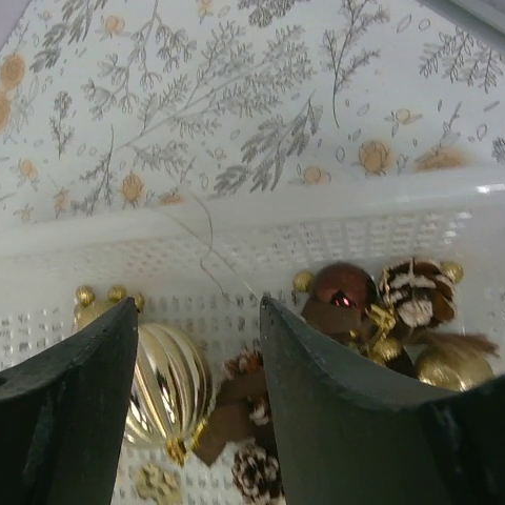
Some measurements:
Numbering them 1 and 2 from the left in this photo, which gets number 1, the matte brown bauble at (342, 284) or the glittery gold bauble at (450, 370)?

the matte brown bauble

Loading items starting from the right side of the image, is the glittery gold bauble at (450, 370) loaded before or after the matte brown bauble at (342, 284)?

before

